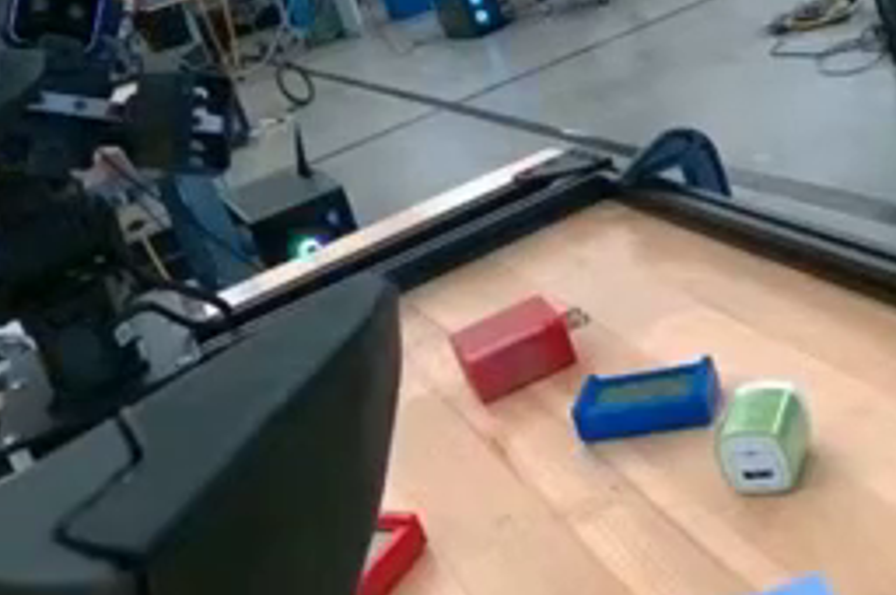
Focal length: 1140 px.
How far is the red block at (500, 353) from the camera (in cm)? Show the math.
Physical span ≈ 5.7 cm
Opposite edges: (462, 370), (564, 325)
Apparent span = √((564 − 462)² + (370 − 325)²) = 111 px
Distance = focal length × physical span / apparent span = 1140 × 5.7 / 111 = 58.5 cm
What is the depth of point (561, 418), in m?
0.54
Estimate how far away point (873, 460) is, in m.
0.44
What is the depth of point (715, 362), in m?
0.55
